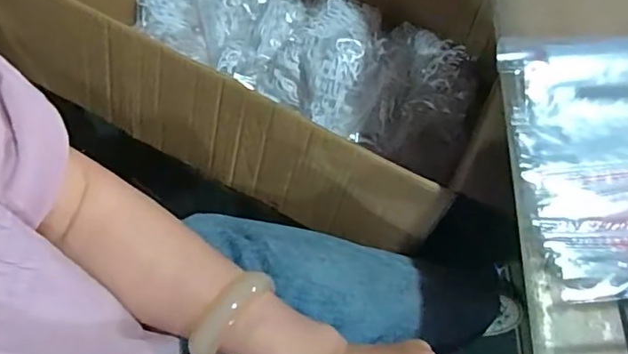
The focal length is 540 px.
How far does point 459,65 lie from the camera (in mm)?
782

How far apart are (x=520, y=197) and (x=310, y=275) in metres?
0.204

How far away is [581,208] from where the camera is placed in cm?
39.8

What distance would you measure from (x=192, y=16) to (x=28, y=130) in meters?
0.717

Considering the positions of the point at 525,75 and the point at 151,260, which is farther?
the point at 525,75

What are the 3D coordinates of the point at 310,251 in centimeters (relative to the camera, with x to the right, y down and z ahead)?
(-0.3, 7.3, 53.3)

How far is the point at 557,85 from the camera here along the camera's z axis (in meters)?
0.429

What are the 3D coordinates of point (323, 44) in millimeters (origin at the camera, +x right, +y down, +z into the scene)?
(14, -186, 760)

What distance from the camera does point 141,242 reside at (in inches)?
14.12

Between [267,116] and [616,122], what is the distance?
327 mm

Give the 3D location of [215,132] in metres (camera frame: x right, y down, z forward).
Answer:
(-0.111, -0.050, 0.625)

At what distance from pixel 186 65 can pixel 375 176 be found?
23.2 cm

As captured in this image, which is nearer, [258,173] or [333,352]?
[333,352]

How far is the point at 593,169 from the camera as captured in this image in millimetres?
413

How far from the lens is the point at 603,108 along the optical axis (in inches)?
16.80

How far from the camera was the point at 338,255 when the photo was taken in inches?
21.22

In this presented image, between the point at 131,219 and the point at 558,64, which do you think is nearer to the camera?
the point at 131,219

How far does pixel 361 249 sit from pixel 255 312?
21.8 cm

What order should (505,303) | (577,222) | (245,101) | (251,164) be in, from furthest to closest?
(505,303) > (251,164) > (245,101) > (577,222)

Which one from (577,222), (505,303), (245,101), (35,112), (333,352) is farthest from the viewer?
(505,303)

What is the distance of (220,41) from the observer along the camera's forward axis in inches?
36.00

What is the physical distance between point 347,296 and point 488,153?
0.637ft

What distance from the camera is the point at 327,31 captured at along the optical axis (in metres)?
0.769
